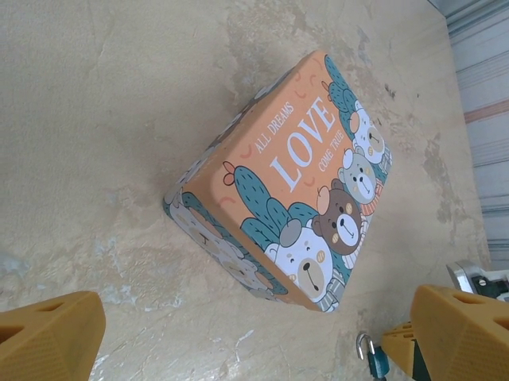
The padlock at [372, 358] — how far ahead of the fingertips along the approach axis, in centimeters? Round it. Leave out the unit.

16

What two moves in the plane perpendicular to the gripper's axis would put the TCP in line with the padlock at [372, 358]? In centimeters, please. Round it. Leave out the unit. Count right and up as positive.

[13, -24]

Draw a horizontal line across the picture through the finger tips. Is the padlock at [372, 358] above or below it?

below

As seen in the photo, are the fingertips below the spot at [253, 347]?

no

